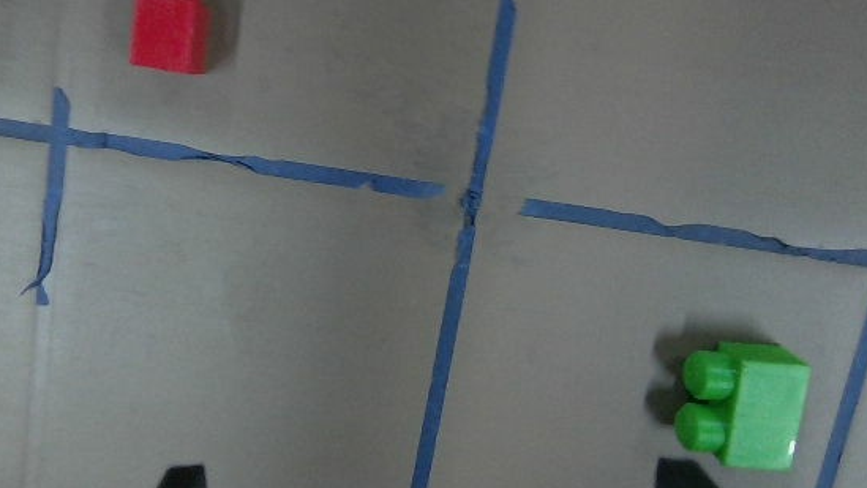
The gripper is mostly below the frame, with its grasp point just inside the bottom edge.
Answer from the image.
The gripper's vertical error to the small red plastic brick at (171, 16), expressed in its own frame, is 134 mm up.
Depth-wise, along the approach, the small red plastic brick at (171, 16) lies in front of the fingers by 228 mm.
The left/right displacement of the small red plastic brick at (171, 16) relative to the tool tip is 115 mm left.
